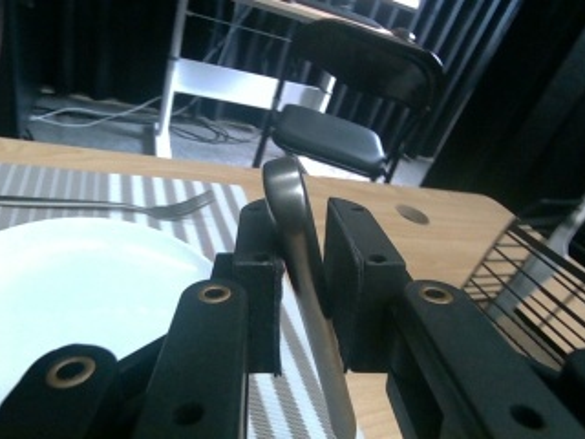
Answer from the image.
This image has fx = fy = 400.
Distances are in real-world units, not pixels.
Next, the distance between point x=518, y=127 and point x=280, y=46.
approx. 45.0 inches
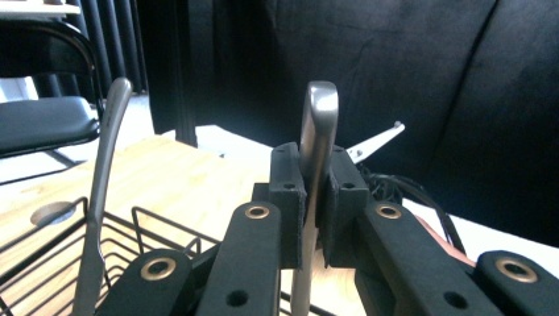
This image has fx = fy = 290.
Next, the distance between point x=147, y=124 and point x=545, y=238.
approx. 84.5 inches
